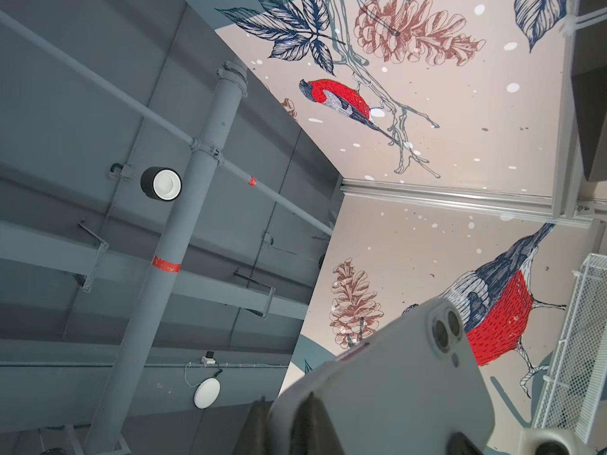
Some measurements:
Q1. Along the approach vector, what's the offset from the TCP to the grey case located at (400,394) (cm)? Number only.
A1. 2.4

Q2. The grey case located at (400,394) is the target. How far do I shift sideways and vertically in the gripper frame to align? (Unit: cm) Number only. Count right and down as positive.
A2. 4.7, 2.0

